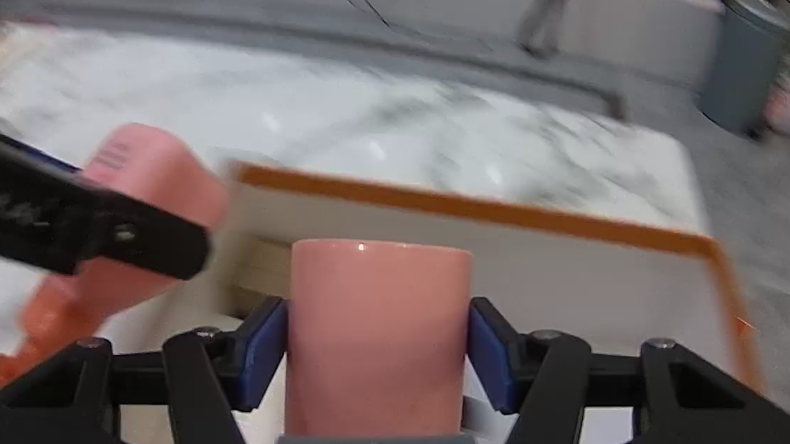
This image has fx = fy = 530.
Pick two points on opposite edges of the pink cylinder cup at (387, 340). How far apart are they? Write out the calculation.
Actual span ≈ 4.2 cm
Edges: (288, 336), (465, 344)
Span in the image = √((465 − 288)² + (344 − 336)²) = 177 px
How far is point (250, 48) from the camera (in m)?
1.63
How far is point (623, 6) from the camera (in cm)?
151.6
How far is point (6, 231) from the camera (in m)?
0.08
